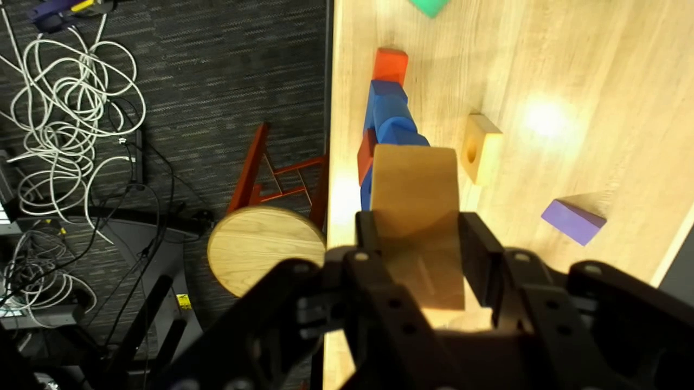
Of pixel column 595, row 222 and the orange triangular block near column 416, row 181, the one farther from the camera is pixel column 595, row 222.
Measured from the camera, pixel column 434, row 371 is seven centimetres away.
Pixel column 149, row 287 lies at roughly one hundred seventy-two centimetres from the camera.
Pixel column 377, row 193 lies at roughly eighteen centimetres from the camera.
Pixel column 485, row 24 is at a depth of fifty centimetres.
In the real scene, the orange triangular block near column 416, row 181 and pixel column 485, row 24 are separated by forty-one centimetres, point to point.
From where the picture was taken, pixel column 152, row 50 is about one hundred forty-one centimetres away.
